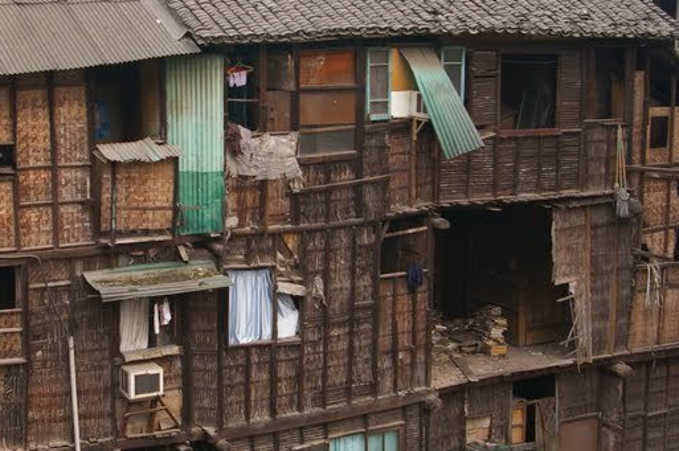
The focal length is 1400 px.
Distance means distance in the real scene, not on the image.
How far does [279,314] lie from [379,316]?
6.19ft

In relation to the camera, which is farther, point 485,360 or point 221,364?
point 485,360

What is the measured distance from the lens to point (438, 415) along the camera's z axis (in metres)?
24.5

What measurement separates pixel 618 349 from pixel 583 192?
309cm

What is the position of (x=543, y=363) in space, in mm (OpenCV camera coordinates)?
(3658, 2473, 25689)

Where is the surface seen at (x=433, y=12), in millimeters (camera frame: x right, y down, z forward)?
(1522, -3458, 22756)

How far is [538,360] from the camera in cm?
2589

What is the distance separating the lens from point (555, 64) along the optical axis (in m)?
24.8

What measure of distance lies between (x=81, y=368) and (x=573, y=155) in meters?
9.60

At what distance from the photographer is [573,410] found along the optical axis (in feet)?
85.7

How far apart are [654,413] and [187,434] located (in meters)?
9.69

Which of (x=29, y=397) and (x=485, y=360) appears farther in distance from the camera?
(x=485, y=360)

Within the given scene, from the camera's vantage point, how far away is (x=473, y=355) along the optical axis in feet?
85.9

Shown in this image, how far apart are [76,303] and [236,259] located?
257 cm

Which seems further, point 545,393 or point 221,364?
point 545,393

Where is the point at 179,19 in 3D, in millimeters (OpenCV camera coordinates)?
(-2367, -3057, 20527)

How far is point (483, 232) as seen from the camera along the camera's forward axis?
90.4ft

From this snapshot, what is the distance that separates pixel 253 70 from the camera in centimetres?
2151

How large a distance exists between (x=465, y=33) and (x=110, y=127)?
5.91 meters

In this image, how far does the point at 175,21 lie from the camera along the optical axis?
20.6m

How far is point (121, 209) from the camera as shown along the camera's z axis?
2058 centimetres
